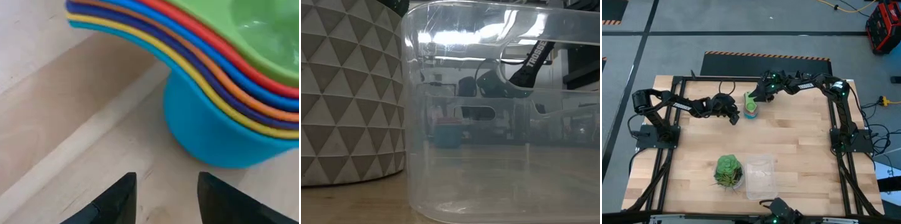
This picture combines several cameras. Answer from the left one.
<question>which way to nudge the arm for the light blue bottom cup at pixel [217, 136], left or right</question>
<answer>Right.</answer>
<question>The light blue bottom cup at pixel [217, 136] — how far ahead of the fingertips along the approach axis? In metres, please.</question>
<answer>0.013 metres.</answer>
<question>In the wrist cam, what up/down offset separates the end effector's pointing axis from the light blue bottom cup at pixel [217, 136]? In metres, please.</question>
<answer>0.017 metres up.</answer>
